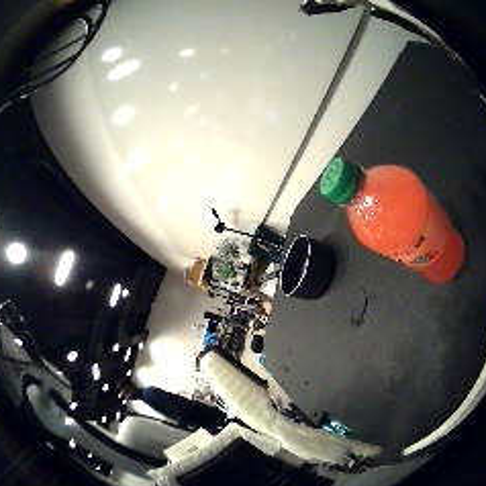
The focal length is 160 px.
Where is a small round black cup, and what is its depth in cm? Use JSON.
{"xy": [307, 268], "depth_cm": 39.0}
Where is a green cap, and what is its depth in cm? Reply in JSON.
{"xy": [339, 180], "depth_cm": 8.7}
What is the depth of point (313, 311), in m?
0.432
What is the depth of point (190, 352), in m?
5.497
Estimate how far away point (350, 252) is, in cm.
35.7
